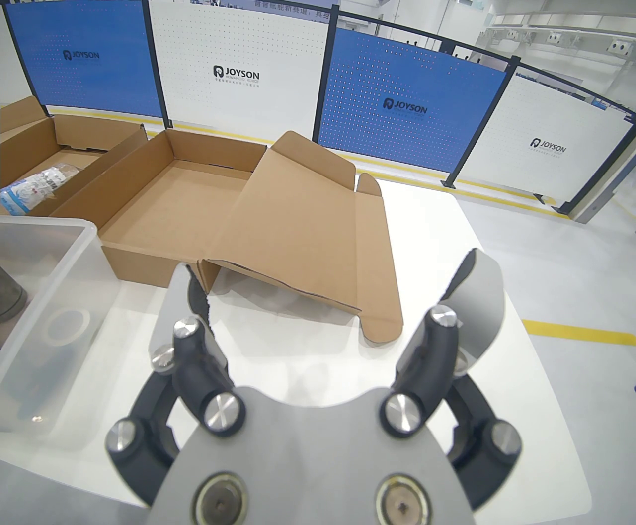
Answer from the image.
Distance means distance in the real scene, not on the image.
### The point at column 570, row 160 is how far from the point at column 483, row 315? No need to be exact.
331 cm

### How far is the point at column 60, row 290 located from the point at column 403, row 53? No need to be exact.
247 cm

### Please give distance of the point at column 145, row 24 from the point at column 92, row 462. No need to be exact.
287 cm

